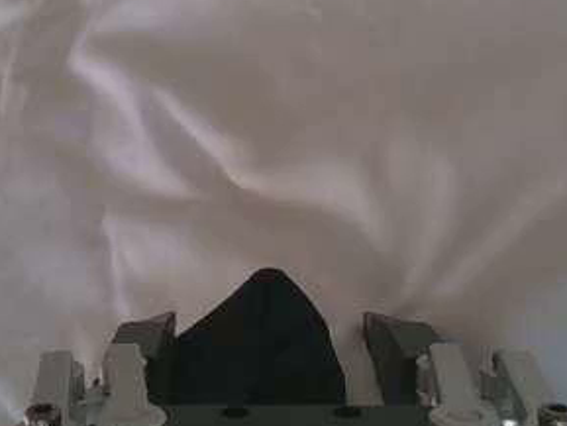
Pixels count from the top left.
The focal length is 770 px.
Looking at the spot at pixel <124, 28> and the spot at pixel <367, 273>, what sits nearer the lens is the spot at pixel <367, 273>.
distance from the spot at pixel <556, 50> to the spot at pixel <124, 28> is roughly 27 cm
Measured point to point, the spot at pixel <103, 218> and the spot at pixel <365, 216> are 16 cm apart.
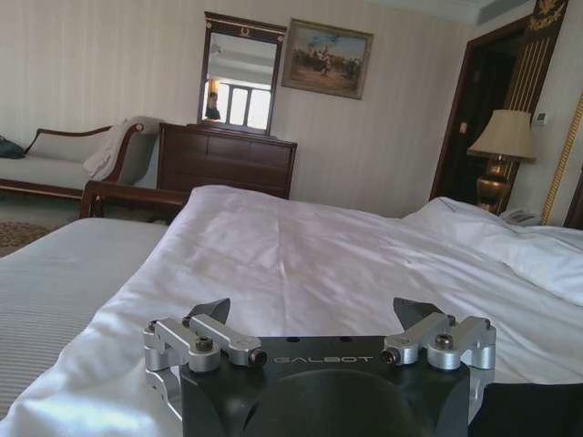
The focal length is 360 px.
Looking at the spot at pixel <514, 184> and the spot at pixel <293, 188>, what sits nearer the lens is the spot at pixel <514, 184>.
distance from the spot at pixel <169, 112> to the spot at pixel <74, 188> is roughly 112 cm
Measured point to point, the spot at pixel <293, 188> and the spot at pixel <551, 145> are 217 cm apart.
